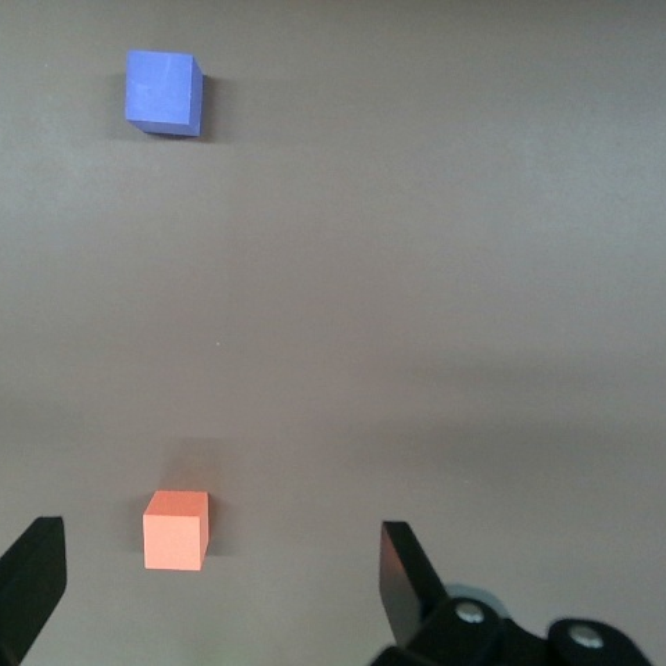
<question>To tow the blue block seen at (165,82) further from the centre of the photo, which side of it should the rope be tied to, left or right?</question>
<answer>left</answer>
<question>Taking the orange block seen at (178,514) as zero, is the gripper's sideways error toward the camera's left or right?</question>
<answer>right</answer>
